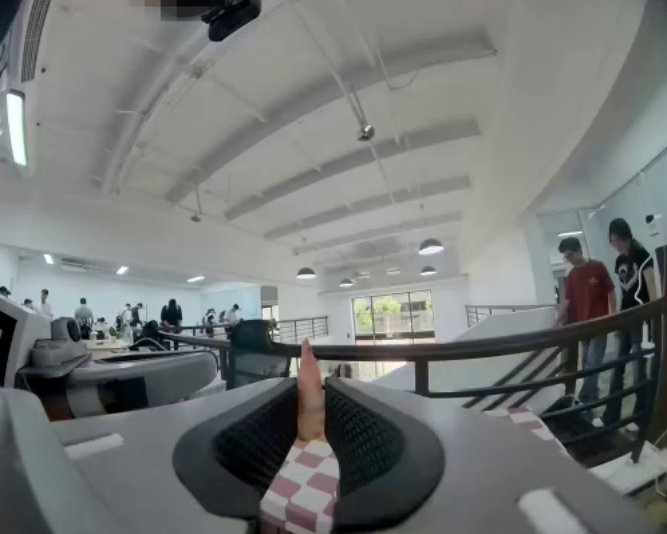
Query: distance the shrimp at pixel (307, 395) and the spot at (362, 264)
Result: 640 cm or so.
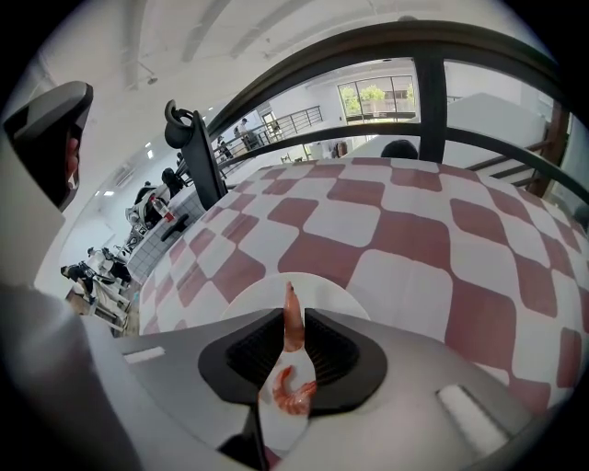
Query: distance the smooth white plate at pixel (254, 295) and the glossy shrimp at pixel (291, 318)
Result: 5 cm or so.
